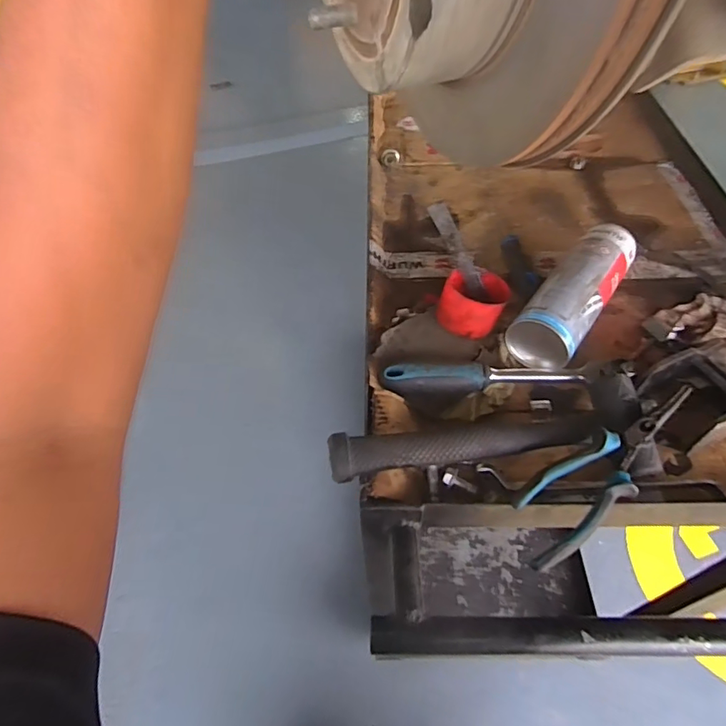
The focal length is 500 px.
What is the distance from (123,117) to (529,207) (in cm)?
61.5

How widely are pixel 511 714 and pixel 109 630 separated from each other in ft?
2.888

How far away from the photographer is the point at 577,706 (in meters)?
1.010

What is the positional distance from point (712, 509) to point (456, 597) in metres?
0.792

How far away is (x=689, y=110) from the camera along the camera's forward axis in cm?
69.3

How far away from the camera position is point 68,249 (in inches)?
7.00

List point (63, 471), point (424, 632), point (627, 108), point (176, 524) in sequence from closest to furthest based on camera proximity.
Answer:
1. point (63, 471)
2. point (424, 632)
3. point (627, 108)
4. point (176, 524)

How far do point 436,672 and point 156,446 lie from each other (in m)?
0.911

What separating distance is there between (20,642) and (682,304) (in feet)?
2.103

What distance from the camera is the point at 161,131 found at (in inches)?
7.10

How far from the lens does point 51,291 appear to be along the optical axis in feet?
0.593

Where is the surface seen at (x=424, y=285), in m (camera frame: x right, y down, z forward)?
(0.072, -0.091, 0.582)

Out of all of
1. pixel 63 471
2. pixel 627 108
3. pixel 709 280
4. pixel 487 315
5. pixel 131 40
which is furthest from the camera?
pixel 627 108

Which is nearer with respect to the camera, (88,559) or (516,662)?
(88,559)

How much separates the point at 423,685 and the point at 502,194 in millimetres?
961

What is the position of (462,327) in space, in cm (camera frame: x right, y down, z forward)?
(10.2, -3.6, 50.9)

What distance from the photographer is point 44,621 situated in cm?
18.2

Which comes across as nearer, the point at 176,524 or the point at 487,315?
the point at 487,315

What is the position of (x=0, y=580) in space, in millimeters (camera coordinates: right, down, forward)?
(-125, 75, 171)

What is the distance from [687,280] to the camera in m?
0.592

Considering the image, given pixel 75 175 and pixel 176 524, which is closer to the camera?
pixel 75 175

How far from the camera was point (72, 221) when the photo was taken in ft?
0.571

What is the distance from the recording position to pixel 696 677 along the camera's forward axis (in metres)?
0.973
